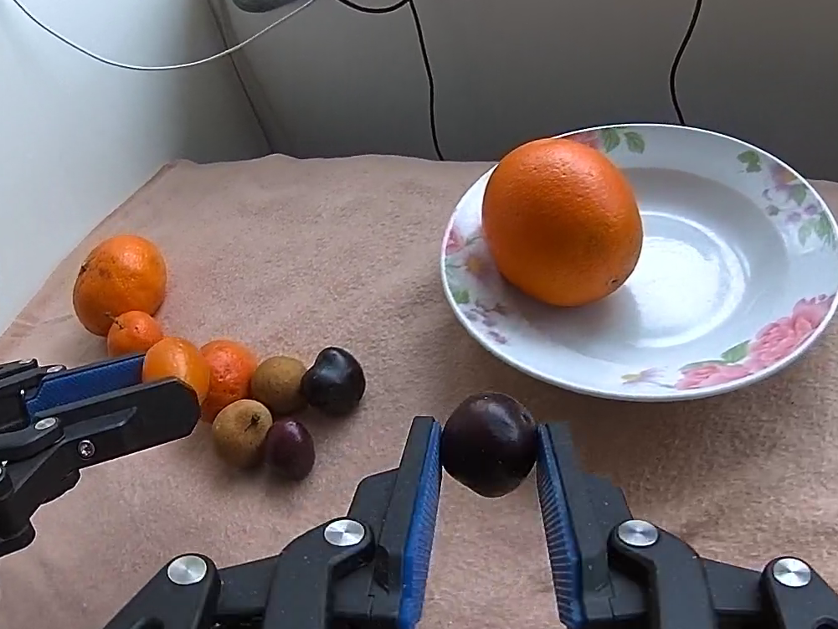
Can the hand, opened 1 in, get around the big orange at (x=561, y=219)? no
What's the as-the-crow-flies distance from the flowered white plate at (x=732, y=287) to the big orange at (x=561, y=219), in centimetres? Just about 8.9 cm.
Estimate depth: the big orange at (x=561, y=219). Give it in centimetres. That's 18.7 cm.
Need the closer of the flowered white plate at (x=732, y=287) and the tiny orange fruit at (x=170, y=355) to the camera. Going with the tiny orange fruit.
